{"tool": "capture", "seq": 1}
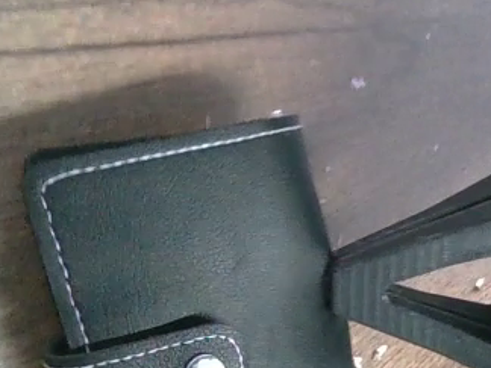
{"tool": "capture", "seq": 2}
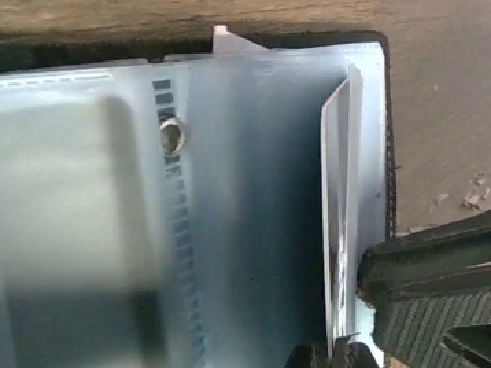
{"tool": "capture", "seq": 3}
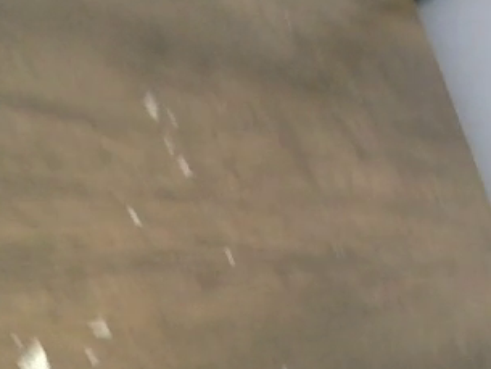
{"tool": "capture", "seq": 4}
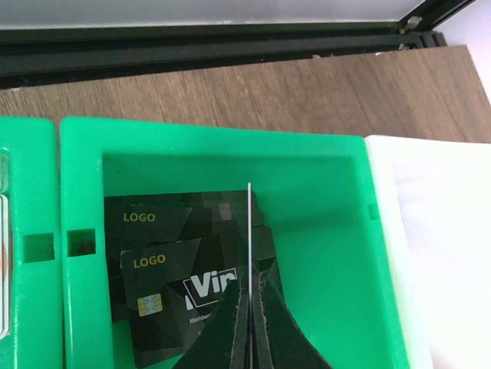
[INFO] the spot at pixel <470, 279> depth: 20 centimetres
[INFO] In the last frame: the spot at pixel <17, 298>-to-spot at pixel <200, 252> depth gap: 9 centimetres
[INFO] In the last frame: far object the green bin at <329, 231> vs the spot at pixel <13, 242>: the green bin at <329, 231>
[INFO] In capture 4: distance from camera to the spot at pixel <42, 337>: 7 centimetres
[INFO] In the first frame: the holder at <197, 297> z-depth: 14 centimetres
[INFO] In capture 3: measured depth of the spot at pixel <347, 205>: 54 centimetres
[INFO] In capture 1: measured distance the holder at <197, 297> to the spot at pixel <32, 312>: 4 centimetres
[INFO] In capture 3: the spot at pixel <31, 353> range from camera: 29 centimetres
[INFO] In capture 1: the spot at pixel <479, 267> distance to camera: 29 centimetres
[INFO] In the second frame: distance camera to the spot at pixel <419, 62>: 17 centimetres
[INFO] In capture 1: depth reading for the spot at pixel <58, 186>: 12 centimetres
